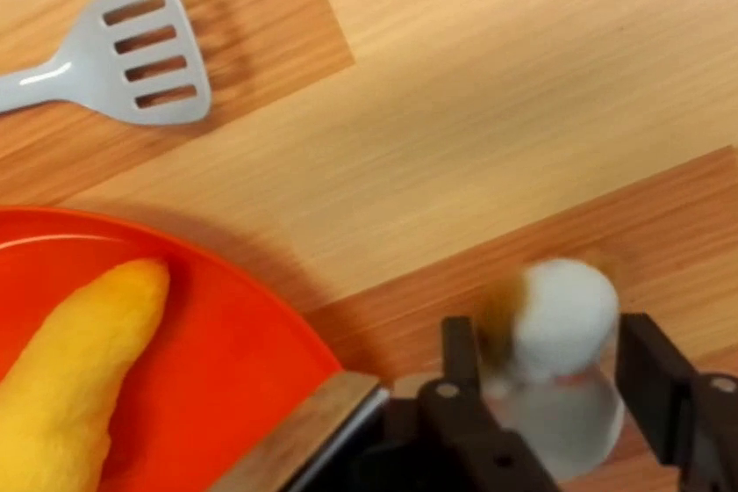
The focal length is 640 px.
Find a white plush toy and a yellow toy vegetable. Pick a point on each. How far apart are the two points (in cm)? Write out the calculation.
White plush toy: at (566, 317), depth ≈ 16.0 cm
Yellow toy vegetable: at (39, 427), depth ≈ 17.7 cm
Gap across the image ≈ 14.5 cm
Depth gap = 17.7 - 16.0 = 1.7 cm
Total distance = sqrt(gap across the image^2 + depth gap^2) = sqrt(14.5^2 + 1.7^2) = 14.6 cm
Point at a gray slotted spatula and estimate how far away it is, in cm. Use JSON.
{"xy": [42, 84], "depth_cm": 17.2}
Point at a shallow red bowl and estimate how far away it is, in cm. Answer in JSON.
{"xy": [218, 365], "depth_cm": 20.6}
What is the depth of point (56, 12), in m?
0.169
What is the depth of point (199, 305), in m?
0.197
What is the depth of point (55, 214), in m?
0.175
